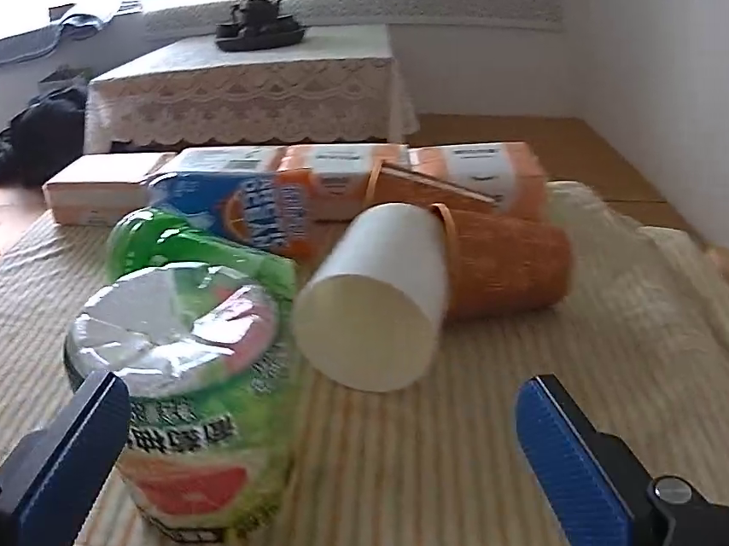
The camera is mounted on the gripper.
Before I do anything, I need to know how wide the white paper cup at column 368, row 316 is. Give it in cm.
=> About 6.8 cm
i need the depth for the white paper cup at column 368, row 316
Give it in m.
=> About 0.251 m
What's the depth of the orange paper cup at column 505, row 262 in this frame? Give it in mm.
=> About 290 mm
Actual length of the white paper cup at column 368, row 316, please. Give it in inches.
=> About 4.3 in
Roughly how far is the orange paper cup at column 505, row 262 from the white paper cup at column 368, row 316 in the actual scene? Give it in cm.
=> About 9.5 cm
